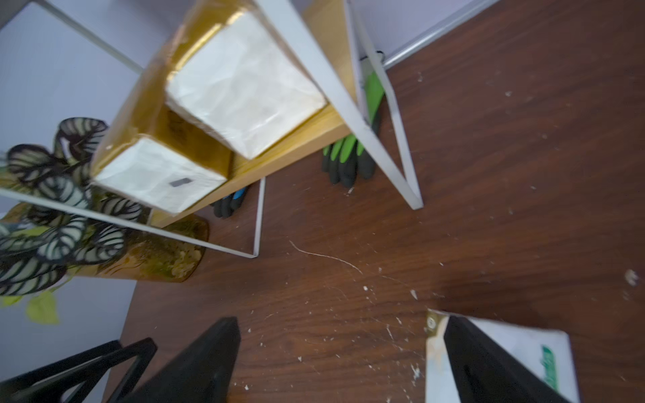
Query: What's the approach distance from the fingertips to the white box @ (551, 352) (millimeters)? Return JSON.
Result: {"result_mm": 28}
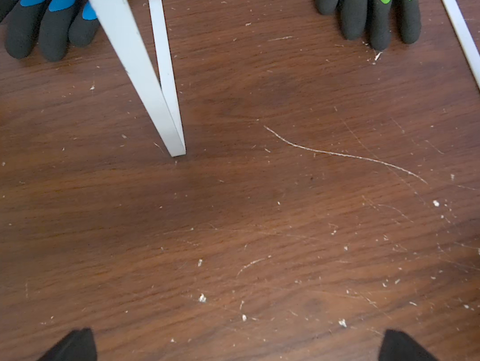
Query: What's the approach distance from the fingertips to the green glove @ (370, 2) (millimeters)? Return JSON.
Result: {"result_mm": 246}
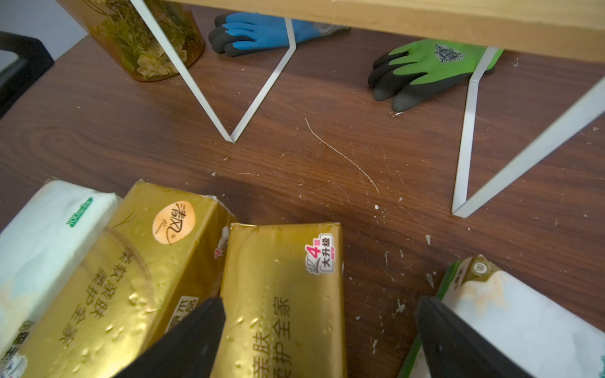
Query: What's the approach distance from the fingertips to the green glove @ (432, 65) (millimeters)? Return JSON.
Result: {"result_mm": 271}
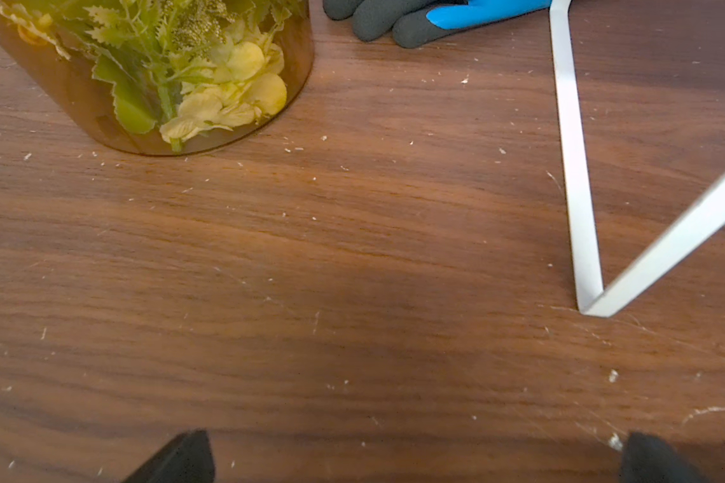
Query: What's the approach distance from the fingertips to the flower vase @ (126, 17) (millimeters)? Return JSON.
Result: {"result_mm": 115}
